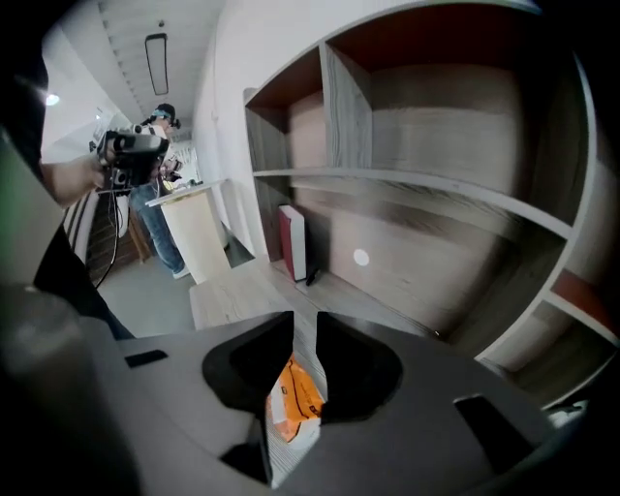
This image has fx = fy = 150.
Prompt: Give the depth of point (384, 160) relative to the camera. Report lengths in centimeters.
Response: 25

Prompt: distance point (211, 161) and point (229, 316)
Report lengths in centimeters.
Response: 193

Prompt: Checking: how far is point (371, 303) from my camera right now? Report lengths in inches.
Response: 15

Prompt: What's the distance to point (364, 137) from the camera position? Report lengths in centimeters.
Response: 23

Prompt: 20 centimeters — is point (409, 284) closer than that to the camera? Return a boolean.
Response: False

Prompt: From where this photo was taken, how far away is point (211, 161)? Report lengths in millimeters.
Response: 1481

